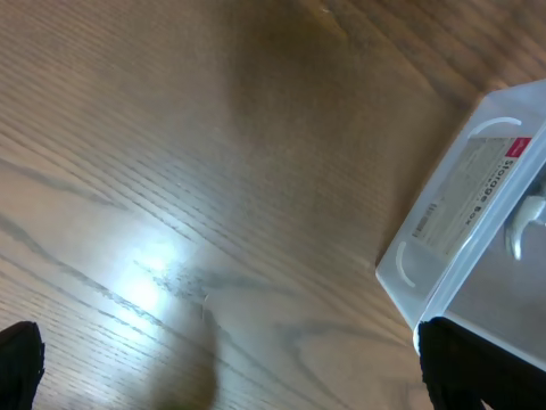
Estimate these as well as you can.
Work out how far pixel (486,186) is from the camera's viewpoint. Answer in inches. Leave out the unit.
9
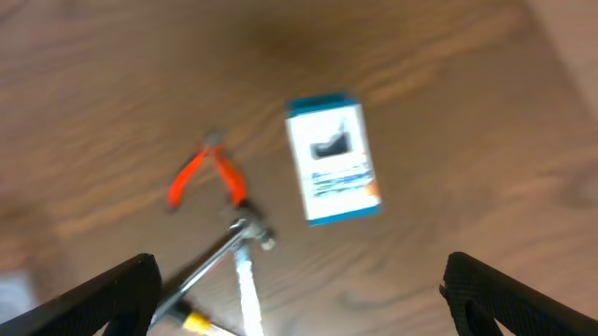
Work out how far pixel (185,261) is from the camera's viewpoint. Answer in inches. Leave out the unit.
13
